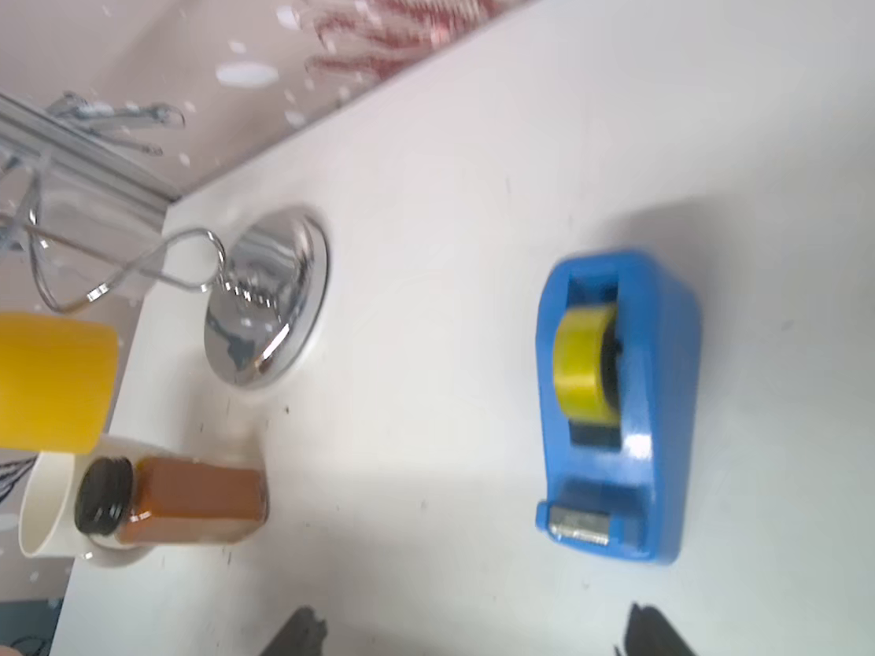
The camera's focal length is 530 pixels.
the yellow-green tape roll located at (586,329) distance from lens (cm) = 20
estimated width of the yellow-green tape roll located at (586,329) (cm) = 2
